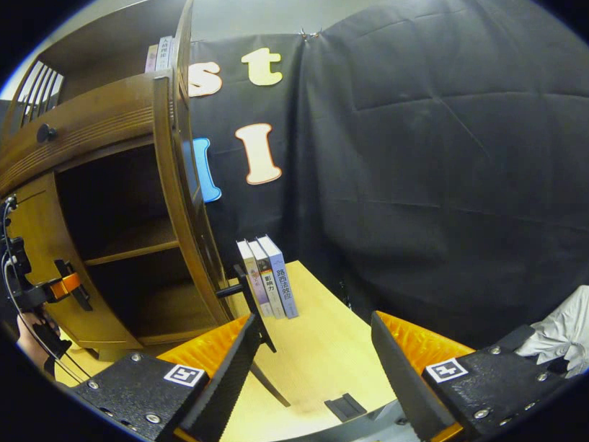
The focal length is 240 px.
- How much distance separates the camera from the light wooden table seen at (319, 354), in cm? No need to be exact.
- I'd estimate 46 cm.
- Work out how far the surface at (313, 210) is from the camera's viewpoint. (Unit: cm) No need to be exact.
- Close to 108 cm.
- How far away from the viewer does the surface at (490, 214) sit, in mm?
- Somewhere near 415 mm.
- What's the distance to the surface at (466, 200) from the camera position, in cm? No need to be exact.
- 47 cm or so.
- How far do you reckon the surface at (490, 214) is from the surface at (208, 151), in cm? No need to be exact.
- Estimated: 101 cm.
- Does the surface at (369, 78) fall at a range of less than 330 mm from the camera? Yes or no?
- no
